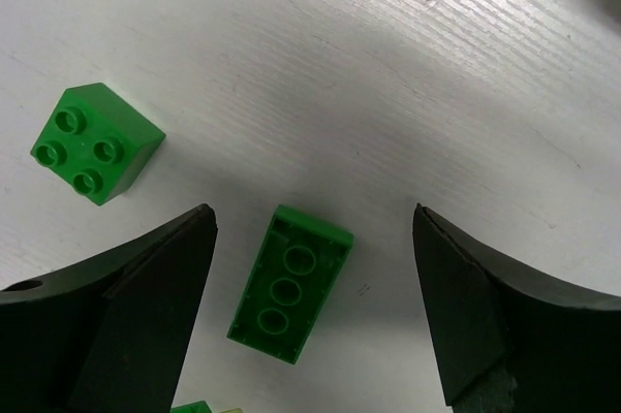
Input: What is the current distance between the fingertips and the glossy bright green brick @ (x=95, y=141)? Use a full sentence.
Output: From the end effector fingertips to the glossy bright green brick @ (x=95, y=141) it is 8.0 centimeters.
